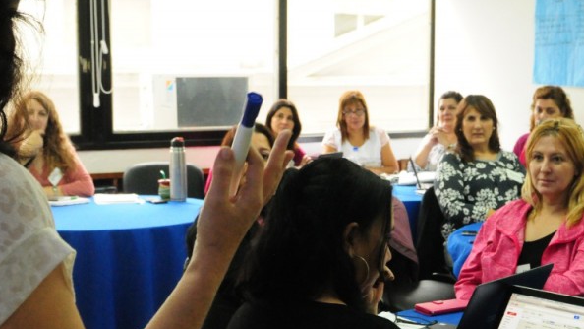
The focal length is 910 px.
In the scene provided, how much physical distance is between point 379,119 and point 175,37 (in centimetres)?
215

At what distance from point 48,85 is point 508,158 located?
3.46 meters

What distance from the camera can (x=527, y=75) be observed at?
7.27 metres

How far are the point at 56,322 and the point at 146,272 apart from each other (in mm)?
3461

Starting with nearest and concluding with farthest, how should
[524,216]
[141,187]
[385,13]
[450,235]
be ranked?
[524,216] < [450,235] < [141,187] < [385,13]

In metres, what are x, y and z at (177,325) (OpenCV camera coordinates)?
(-0.12, 0.17, 0.94)

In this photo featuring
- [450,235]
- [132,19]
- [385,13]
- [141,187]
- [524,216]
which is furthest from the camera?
[385,13]

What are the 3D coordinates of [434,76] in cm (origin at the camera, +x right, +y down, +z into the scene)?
(135, -84, 858)

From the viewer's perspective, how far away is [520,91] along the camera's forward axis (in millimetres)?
7371

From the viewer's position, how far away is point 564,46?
679 centimetres

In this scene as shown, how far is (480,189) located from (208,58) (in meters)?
3.26

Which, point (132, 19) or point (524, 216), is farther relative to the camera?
point (132, 19)

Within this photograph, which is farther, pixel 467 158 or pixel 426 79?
pixel 426 79

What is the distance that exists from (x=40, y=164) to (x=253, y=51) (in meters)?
2.90

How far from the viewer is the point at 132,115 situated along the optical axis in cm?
726

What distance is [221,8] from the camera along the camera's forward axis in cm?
763

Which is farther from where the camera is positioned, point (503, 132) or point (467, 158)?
point (503, 132)

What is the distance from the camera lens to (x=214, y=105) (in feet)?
24.3

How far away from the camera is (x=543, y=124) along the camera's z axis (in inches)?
135

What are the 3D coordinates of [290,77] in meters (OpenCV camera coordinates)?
(-0.01, -0.75, 7.90)

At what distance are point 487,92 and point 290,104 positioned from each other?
208 cm

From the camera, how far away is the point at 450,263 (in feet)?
15.9

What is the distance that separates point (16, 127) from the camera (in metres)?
0.97
